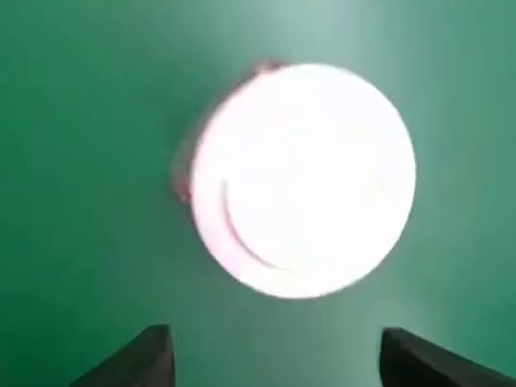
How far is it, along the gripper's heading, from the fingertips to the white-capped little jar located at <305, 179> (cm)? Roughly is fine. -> 1 centimeter
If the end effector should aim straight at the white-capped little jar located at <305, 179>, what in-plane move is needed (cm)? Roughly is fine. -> 0 centimeters right; 3 centimeters up
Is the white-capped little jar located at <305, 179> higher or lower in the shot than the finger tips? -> higher
